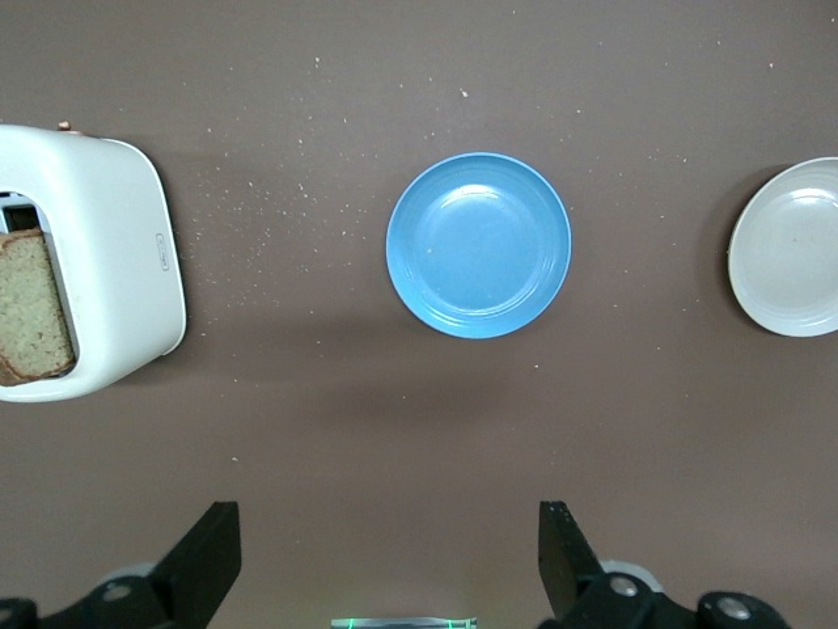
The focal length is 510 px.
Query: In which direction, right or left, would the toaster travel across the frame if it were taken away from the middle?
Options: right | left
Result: left
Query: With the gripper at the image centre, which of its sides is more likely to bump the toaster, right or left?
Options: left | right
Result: left
